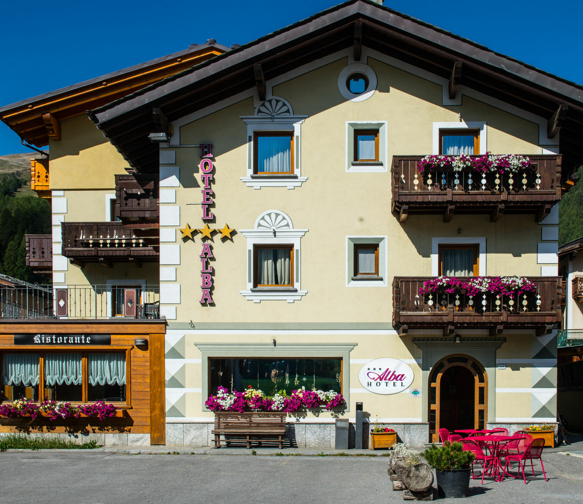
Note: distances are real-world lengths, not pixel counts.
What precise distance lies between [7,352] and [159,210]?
5.96 meters

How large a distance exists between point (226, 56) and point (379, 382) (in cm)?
980

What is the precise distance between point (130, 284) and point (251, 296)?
6889 millimetres

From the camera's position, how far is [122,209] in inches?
821

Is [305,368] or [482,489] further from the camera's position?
[305,368]

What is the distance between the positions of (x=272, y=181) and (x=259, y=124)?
5.38 ft

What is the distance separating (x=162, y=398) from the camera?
768 inches

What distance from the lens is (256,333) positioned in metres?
19.6

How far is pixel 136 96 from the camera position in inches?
749

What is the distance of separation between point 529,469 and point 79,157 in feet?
59.4

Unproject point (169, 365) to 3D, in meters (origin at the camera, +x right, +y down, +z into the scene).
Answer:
(-3.37, 3.14, 19.59)

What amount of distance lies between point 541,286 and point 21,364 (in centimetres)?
1453

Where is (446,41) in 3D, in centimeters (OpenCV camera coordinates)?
(414, -562, 1857)

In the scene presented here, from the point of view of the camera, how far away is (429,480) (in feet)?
40.4

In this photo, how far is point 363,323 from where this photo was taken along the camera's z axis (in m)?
19.3

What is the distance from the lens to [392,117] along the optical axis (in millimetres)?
19542

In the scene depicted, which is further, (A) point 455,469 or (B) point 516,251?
(B) point 516,251

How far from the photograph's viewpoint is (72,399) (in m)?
19.9

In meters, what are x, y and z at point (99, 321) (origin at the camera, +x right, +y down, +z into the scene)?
(-5.32, 1.93, 19.68)

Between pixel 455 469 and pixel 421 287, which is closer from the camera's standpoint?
pixel 455 469

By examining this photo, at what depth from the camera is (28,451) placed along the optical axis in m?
19.0
